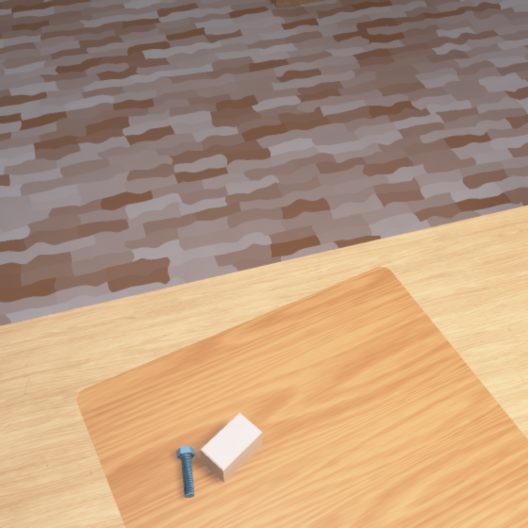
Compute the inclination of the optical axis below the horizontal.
50°
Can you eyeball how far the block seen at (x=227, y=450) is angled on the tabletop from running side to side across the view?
47°
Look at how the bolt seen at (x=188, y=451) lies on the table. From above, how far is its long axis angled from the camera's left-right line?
81°
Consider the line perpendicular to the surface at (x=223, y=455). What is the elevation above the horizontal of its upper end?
90°
